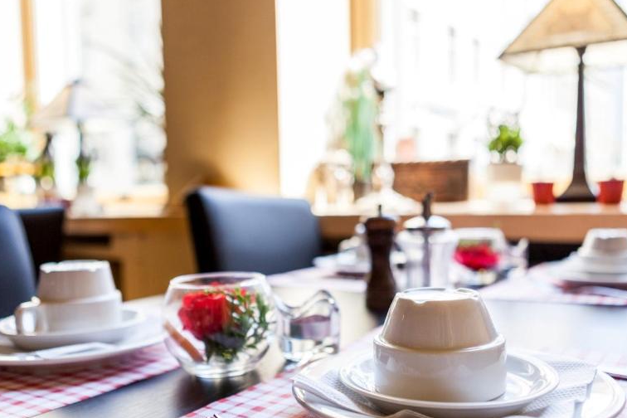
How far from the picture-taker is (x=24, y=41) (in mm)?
4199

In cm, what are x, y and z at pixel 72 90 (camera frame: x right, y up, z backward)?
(-112, 55, -322)

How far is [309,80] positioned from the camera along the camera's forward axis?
108 inches

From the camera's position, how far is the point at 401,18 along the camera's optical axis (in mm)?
2959

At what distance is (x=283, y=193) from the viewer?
8.51 ft

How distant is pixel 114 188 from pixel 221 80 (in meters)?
1.44

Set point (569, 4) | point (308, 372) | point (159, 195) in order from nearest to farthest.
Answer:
point (308, 372) < point (569, 4) < point (159, 195)

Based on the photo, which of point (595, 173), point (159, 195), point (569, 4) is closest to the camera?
point (569, 4)

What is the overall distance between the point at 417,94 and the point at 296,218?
1094mm

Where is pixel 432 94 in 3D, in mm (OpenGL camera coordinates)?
(510, 492, -3019)

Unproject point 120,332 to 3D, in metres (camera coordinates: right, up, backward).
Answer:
(-0.24, -0.15, -0.85)

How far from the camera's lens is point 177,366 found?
2.62 feet

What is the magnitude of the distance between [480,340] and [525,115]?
241 cm

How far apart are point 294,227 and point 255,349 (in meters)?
1.38

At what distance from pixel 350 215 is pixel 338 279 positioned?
0.83 m

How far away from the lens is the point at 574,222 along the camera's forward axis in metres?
2.00

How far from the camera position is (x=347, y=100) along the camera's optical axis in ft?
8.65

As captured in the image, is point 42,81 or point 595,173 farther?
point 42,81

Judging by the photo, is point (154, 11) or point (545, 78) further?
point (154, 11)

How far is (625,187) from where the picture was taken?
2507 mm

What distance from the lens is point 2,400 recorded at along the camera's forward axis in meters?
0.66

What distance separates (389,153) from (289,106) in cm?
48
